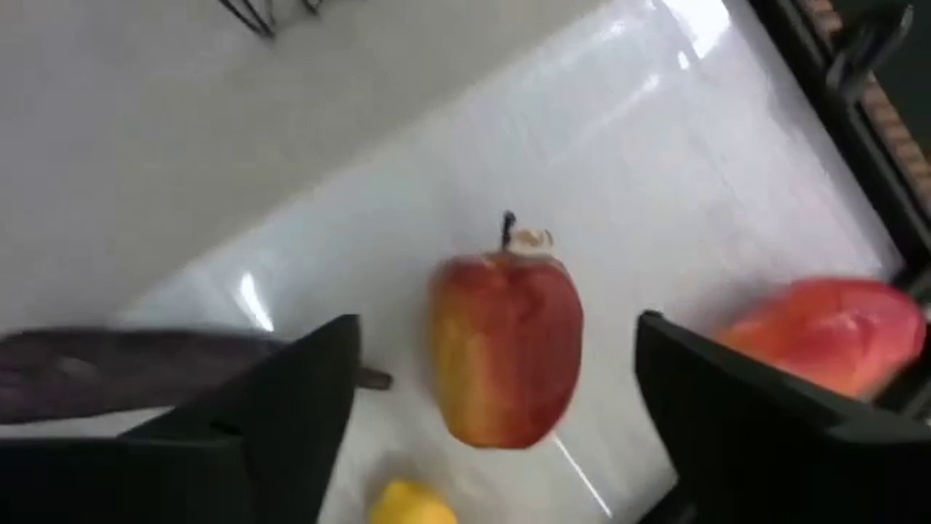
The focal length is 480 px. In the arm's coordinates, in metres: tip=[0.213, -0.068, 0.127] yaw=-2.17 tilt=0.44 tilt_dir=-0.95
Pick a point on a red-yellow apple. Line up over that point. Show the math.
Red-yellow apple: at (505, 347)
Spot straight below the gripper: (461, 320)
Gap right in the image ≈ 0.016 m
Gap up in the image ≈ -0.010 m
Image right, in the arm's axes = (cos(yaw), sin(yaw)) = (cos(-2.17), sin(-2.17)) = (-0.564, -0.826)
Image up, in the arm's axes = (-sin(yaw), cos(yaw)) = (0.826, -0.564)
Move = gap right * image right + gap up * image up = 0.016 * (-0.564, -0.826) + (-0.010) * (0.826, -0.564) = (-0.017, -0.008) m
New position = tip + move = (0.213, -0.068) + (-0.017, -0.008) = (0.196, -0.076) m
Distance to move = sqrt((-0.017)^2 + (-0.008)^2) = 0.019 m
Lined up before moving (within 0.02 m)? 0.019 < 0.02, so yes
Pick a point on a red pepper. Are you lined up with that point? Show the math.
Red pepper: at (822, 334)
Spot straight below the gripper: (461, 320)
Gap right in the image ≈ 0.181 m
Gap up in the image ≈ -0.010 m
Image right, in the arm's axes = (cos(yaw), sin(yaw)) = (cos(-2.17), sin(-2.17)) = (-0.564, -0.826)
Image up, in the arm's axes = (-sin(yaw), cos(yaw)) = (0.826, -0.564)
Move = gap right * image right + gap up * image up = 0.181 * (-0.564, -0.826) + (-0.010) * (0.826, -0.564) = (-0.110, -0.144) m
New position = tip + move = (0.213, -0.068) + (-0.110, -0.144) = (0.103, -0.212) m
Distance to move = sqrt((-0.110)^2 + (-0.144)^2) = 0.181 m
Lined up (within 0.02 m)? 0.181 >= 0.02, so no
